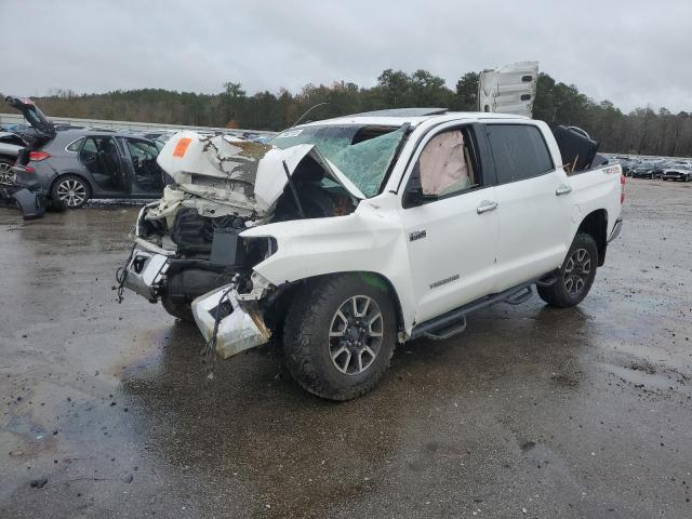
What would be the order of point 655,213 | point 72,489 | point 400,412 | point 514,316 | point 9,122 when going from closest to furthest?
point 72,489, point 400,412, point 514,316, point 655,213, point 9,122

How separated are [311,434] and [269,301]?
84 centimetres

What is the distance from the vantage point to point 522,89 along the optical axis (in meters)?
10.9

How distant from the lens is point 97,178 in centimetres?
1185

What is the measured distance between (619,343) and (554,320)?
699mm

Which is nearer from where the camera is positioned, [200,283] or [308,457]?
[308,457]

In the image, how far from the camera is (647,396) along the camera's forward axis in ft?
13.5

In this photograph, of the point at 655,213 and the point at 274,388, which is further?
the point at 655,213

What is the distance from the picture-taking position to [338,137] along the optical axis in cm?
467

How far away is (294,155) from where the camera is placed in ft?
11.9

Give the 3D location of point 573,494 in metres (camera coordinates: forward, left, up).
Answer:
(2.95, -1.16, -1.20)

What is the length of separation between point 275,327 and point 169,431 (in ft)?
2.99

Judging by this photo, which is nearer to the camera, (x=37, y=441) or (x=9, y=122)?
(x=37, y=441)

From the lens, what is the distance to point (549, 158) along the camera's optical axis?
5.28 metres

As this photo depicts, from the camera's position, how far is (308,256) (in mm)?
3430

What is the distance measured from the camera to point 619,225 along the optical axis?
20.2 ft

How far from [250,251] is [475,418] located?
70.7 inches

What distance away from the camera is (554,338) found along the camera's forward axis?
5.23m

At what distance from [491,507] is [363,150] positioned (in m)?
2.55

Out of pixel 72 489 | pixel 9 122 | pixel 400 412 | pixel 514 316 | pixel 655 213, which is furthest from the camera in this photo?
pixel 9 122

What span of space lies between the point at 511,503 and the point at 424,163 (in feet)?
7.78

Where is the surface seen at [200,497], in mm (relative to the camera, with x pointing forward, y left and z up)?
(2861, 721, -1182)

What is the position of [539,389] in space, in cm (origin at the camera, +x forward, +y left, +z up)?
(417, -140, -94)
